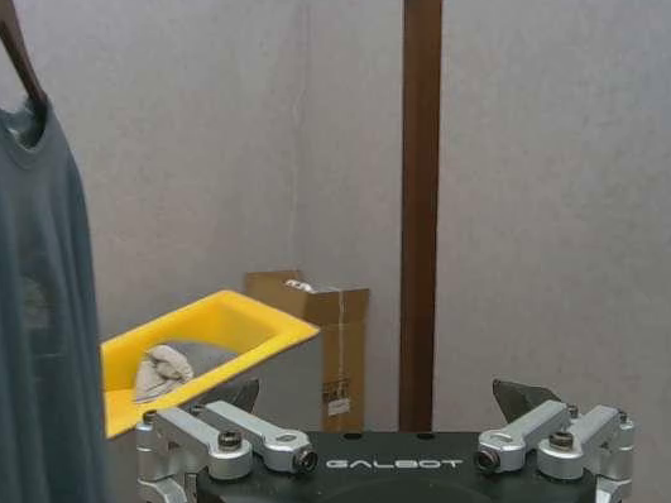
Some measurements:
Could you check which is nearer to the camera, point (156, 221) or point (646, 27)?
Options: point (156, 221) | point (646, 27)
point (646, 27)
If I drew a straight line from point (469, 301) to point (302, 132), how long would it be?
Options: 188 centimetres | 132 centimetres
132 centimetres
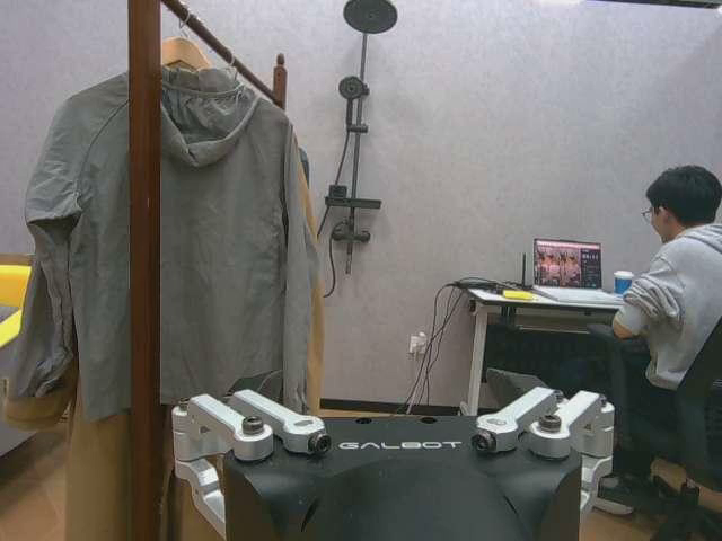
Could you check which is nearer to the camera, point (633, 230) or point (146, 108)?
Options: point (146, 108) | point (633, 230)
point (146, 108)
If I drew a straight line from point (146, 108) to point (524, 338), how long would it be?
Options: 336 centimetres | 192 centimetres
192 centimetres
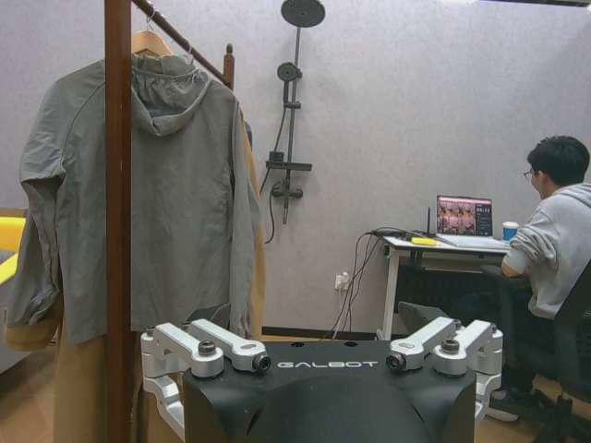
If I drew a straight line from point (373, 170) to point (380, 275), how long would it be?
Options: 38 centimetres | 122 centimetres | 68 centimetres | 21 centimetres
68 centimetres
